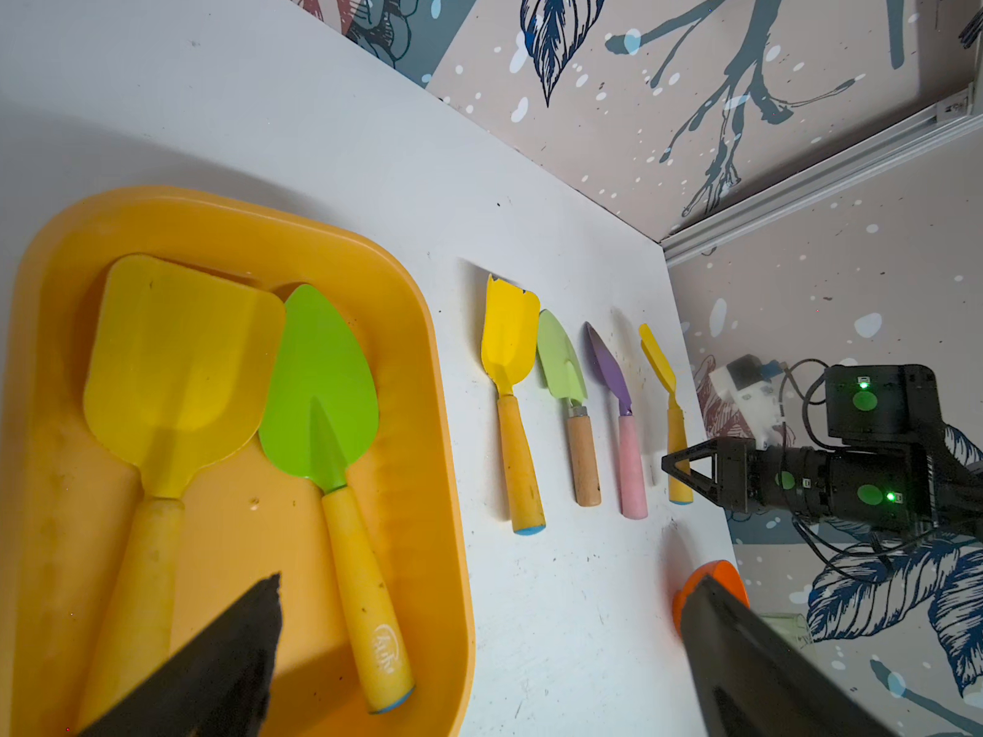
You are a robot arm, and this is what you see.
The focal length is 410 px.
Which side of the frame, left or right, holds the green pointed shovel seen at <320, 423>? left
To keep clear of the yellow shovel seen at <189, 331>, should the operator jog the gripper to the right or left, as seen in the camera image? right
